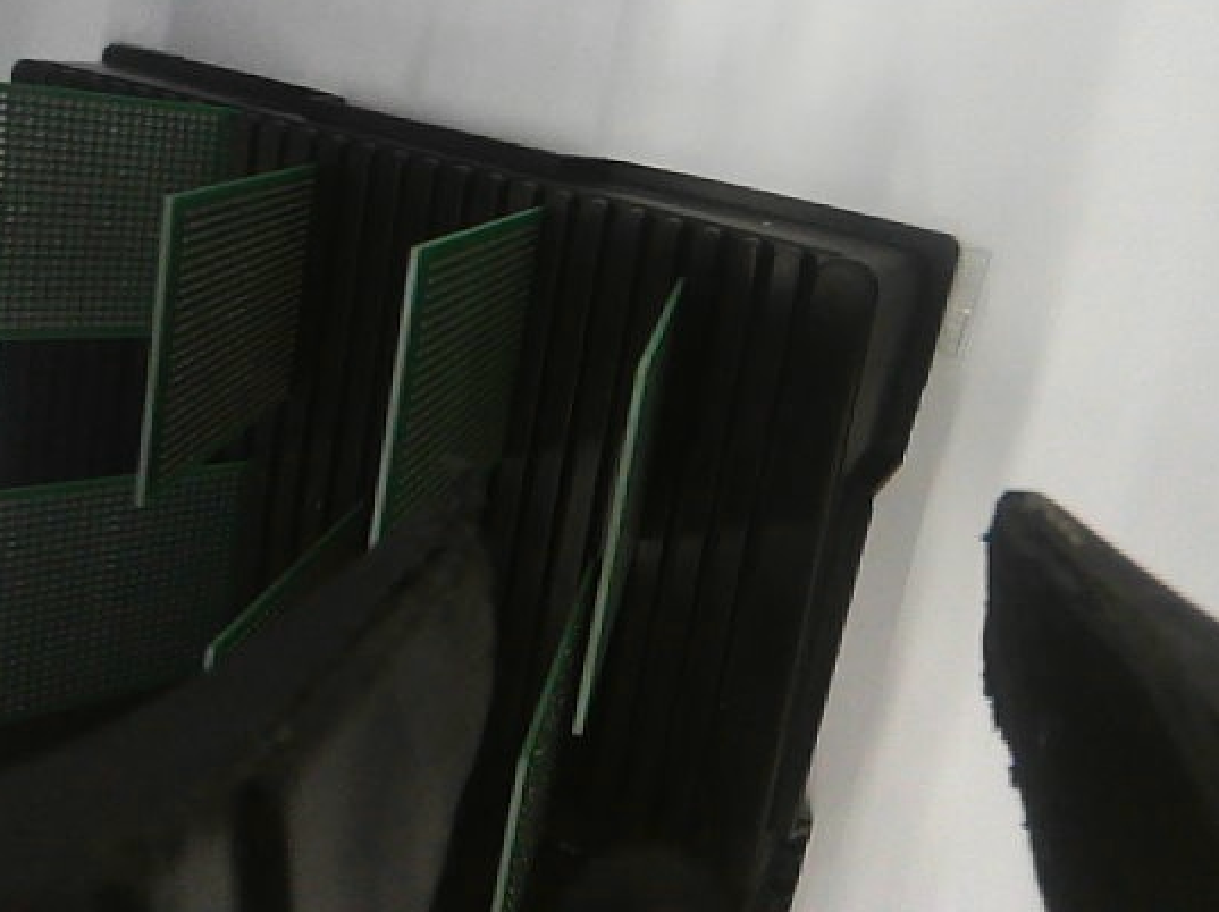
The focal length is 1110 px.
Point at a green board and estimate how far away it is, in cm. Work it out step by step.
Pixel: (87, 164)
Edges: (114, 96), (114, 334)
Span in pixels = 334 - 96 = 238 px
True span ≈ 5.8 cm
Distance from the camera = focal length · true span / span in pixels = 1110 · 5.8 / 238 = 27.1 cm
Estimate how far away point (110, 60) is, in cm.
34.3
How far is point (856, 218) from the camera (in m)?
0.254
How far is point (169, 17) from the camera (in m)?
0.339
